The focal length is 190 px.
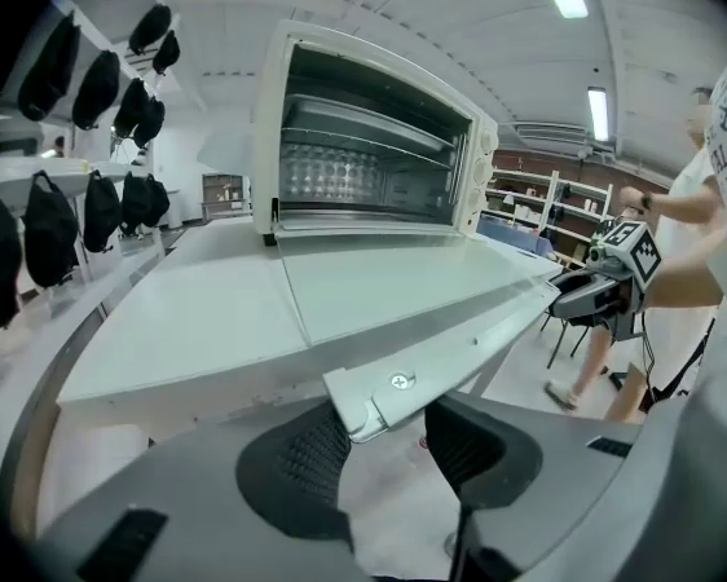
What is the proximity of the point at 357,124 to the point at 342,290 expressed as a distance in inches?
10.51

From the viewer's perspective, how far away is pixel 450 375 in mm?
96

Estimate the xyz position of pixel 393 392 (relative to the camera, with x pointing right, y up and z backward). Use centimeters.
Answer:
(1.4, -5.1, -9.0)

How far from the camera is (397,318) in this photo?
119 mm

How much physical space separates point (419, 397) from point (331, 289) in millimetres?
93

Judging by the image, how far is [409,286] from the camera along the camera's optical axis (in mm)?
150

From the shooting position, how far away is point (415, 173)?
0.40 meters

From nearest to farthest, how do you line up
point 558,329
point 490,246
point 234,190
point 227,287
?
point 227,287
point 490,246
point 558,329
point 234,190

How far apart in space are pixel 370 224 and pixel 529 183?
4.43 meters

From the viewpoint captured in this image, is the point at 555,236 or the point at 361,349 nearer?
the point at 361,349

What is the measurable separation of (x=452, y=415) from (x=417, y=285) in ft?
0.33

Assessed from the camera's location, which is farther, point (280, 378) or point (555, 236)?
point (555, 236)

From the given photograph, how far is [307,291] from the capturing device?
0.14 m

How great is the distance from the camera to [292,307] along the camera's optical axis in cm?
12.8

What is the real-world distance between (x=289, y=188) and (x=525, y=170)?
176.30 inches

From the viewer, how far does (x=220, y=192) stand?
336.0cm

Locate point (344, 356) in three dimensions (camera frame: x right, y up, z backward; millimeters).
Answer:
(-11, -37, -108)

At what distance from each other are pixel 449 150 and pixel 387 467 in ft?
3.09

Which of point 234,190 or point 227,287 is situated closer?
point 227,287

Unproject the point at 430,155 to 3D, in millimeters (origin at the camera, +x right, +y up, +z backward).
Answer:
(128, 275, -335)

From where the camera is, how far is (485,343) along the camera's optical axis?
0.11m

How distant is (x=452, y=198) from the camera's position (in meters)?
0.34

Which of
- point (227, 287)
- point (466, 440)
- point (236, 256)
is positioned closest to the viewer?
point (466, 440)
